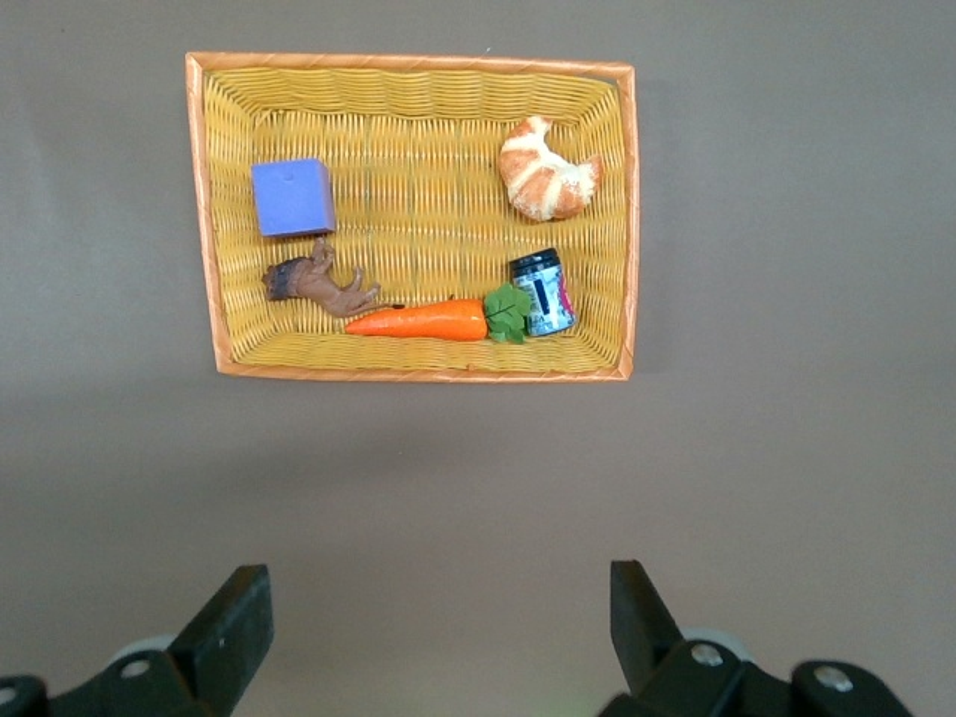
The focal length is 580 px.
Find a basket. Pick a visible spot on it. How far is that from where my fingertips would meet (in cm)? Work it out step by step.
Where the fingertips would meet: pixel (443, 571), depth ≈ 16.4 cm
Basket: pixel (407, 130), depth ≈ 56.8 cm
Ahead = object depth - fingertip depth = 56.8 - 16.4 = 40.4 cm
Right of the fingertips ≈ -6.2 cm
Down from the fingertips ≈ -28.7 cm
Total distance = √(ahead² + right² + down²) = √(40.4² + (-6.2)² + (-28.7)²) = 49.9 cm
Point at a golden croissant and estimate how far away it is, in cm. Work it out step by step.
Location: (548, 187)
Edges: (503, 144), (588, 203)
Size in pixels = √((588 - 503)² + (203 - 144)²) = 103 px
Real size ≈ 9.6 cm
Distance = focal length · real size / size in pixels = 580 · 9.6 / 103 = 54.1 cm
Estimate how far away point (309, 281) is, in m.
0.561
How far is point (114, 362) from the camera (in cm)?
59.6
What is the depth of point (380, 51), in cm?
56.3
